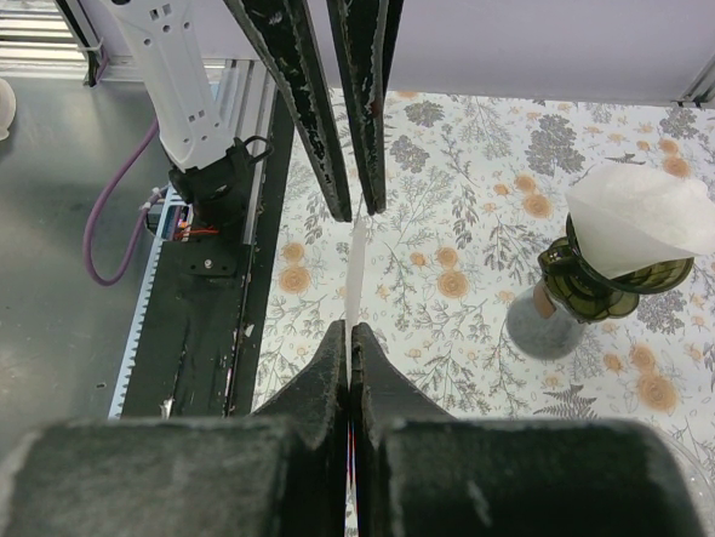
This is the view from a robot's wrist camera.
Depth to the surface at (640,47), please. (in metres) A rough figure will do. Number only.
0.76
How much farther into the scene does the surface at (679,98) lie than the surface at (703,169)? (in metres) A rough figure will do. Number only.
0.13
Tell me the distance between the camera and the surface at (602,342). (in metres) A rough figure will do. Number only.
0.57
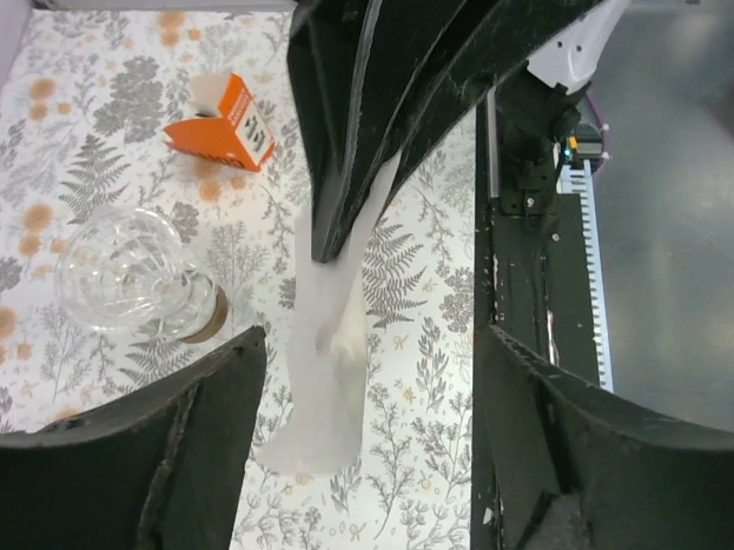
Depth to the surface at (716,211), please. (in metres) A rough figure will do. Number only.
0.56
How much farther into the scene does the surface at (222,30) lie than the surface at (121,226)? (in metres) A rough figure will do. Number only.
0.33
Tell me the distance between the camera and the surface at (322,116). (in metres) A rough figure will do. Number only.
0.16
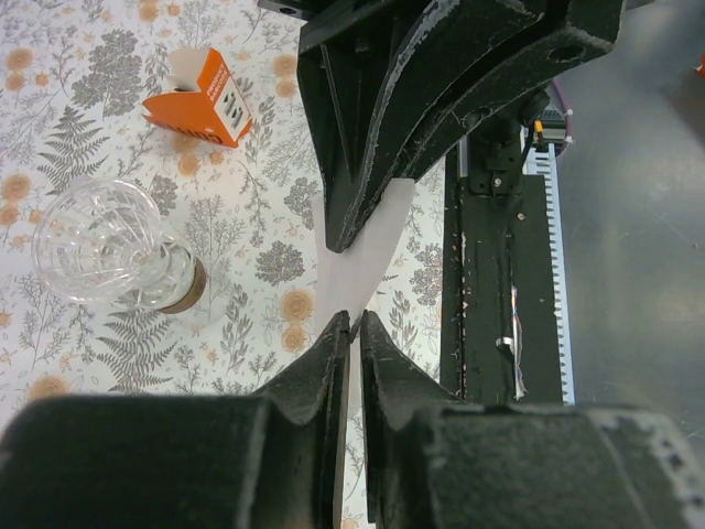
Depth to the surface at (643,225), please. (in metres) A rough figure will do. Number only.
0.55
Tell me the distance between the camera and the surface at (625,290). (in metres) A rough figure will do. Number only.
0.53
